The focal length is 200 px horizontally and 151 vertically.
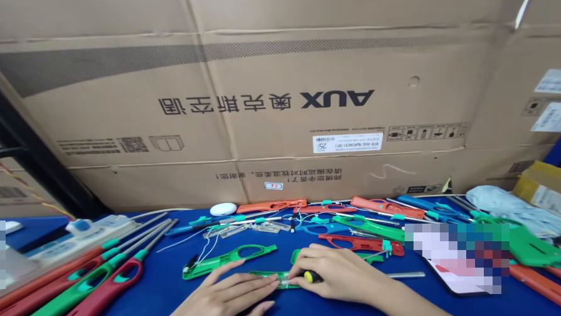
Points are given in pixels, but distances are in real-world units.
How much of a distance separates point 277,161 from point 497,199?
0.502 meters

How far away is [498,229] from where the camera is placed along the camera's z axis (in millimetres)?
271

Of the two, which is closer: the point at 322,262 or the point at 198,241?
the point at 322,262

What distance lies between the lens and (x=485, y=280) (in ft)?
0.721

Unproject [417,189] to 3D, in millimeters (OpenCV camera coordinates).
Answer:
(359, 106, 472)

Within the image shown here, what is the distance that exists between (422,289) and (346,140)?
35.2 cm

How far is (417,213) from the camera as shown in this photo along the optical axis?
39.6 centimetres

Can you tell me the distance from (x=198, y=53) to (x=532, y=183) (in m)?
0.728

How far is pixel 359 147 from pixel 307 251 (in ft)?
0.937

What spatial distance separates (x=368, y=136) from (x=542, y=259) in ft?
1.208

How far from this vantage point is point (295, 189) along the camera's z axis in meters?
0.488

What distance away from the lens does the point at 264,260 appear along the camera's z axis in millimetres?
323

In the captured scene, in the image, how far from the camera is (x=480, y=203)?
1.272ft

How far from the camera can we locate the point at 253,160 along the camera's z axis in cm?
45.5

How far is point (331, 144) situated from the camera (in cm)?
41.6

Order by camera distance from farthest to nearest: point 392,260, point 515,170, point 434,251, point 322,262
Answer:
1. point 515,170
2. point 434,251
3. point 392,260
4. point 322,262

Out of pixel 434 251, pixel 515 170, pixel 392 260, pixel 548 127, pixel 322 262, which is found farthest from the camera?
pixel 515 170

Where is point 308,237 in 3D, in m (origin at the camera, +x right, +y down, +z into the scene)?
(0.057, 0.208, 0.371)

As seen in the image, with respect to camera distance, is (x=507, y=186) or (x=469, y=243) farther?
(x=507, y=186)

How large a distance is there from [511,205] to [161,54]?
29.51 inches

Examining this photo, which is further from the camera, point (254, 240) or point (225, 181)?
point (225, 181)

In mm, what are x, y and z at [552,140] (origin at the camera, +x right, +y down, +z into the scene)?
(630, -57, 395)

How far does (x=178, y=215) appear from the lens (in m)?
0.508
